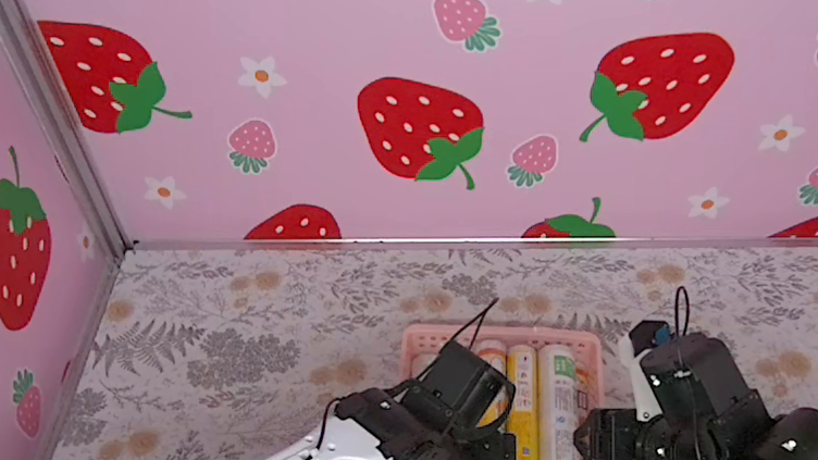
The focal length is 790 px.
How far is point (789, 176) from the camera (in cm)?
118.4
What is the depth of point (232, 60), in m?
1.034
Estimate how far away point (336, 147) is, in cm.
114.6
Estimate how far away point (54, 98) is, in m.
1.037
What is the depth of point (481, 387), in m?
0.690
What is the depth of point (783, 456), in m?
0.555
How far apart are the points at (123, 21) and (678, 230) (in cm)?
85.0
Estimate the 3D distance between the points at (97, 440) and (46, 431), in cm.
10.1
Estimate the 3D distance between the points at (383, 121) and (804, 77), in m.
0.572
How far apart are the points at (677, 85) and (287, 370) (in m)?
0.653
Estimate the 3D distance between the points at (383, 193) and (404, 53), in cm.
23.2
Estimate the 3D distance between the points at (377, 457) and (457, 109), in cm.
64.6
